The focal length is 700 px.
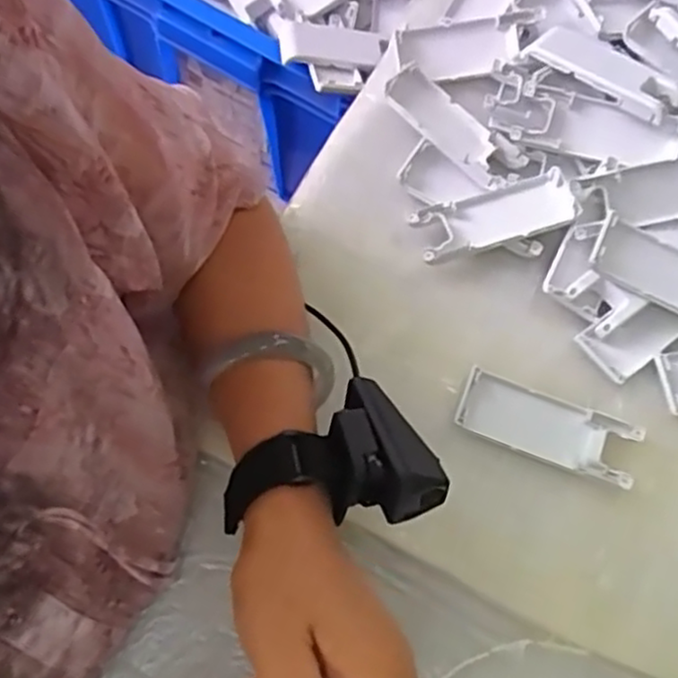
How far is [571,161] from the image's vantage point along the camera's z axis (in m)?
0.473

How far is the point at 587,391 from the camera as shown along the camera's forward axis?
0.421 metres

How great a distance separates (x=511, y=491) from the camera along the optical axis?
1.331 ft

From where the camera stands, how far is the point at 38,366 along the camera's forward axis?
0.888 feet

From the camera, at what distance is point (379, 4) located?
582 millimetres

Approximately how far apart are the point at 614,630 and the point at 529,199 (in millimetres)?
260

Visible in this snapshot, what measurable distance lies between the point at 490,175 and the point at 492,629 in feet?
0.911

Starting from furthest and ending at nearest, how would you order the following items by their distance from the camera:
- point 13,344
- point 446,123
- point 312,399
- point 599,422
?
point 446,123 → point 599,422 → point 312,399 → point 13,344

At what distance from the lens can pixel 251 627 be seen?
26.9 centimetres

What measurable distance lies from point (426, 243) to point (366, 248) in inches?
1.56

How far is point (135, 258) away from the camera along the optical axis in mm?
306

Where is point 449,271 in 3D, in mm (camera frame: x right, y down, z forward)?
(71, -43, 450)

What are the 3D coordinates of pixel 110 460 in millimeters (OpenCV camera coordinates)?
(-103, 55, 318)

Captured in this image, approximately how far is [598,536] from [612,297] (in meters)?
0.145

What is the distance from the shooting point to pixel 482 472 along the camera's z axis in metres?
0.406

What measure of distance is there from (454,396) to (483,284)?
3.10 inches

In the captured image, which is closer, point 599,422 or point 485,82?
point 599,422

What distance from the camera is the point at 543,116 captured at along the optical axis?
18.68 inches

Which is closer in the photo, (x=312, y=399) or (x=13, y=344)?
(x=13, y=344)

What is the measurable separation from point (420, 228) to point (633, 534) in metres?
0.223

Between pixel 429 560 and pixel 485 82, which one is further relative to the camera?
pixel 485 82

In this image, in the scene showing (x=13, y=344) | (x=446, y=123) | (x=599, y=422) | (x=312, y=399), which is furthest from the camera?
(x=446, y=123)

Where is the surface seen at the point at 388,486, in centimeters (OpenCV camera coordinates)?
(2.2, 6.6, 31.4)
